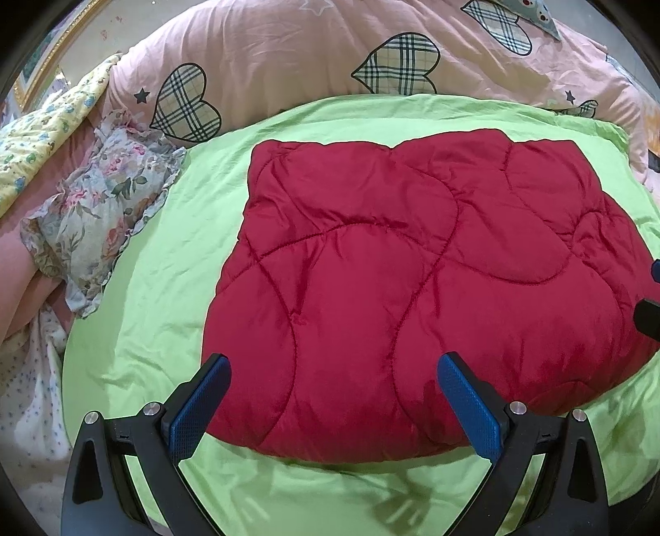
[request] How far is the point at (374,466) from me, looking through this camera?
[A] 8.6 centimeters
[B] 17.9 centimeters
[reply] [B]
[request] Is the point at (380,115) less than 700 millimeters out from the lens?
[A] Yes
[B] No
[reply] [A]
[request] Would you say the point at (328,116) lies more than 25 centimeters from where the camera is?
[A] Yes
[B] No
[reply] [A]
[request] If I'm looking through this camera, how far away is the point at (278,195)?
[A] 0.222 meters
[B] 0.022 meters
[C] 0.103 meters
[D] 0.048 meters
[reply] [A]
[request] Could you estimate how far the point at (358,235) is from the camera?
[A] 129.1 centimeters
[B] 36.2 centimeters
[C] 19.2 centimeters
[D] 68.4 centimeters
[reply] [C]
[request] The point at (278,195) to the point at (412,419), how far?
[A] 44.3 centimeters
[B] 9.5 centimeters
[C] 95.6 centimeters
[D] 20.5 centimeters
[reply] [D]
